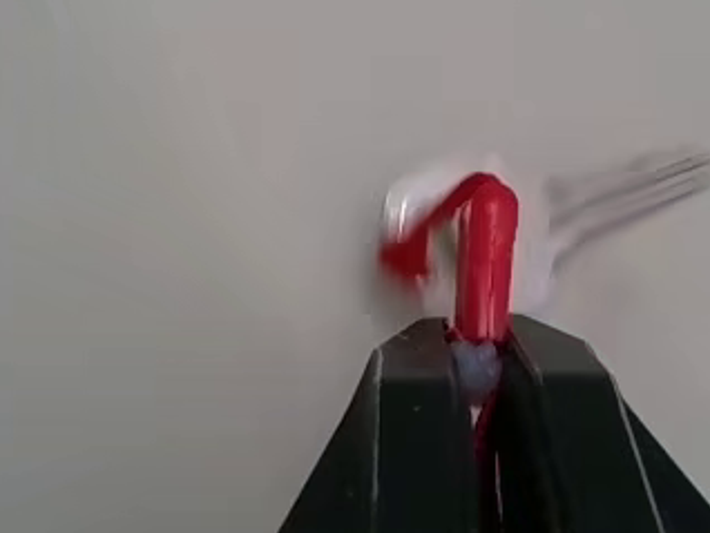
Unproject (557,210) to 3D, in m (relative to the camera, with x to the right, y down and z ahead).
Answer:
(0.030, -0.008, 0.128)

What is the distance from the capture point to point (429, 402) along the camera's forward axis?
7.1cm

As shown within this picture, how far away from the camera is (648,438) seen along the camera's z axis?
0.228 feet

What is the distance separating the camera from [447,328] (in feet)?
0.294

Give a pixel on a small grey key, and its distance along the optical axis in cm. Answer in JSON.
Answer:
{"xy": [621, 201], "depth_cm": 12.8}

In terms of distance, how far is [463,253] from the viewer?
95 mm

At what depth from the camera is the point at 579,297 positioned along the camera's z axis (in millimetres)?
122

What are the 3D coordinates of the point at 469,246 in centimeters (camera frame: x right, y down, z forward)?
(1.3, -0.2, 9.5)

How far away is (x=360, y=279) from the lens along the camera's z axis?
126 mm

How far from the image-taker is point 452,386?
7.2 centimetres

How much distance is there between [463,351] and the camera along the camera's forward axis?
8.6 centimetres
